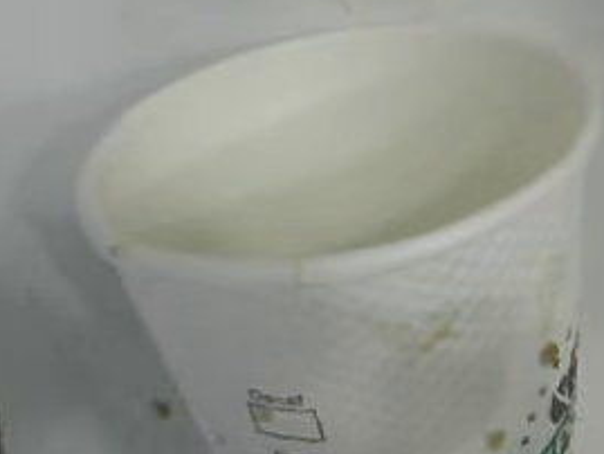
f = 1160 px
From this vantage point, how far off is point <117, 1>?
roughly 23.2 centimetres
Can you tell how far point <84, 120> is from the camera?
roughly 24.9 centimetres
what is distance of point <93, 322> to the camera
roughly 27.9 centimetres
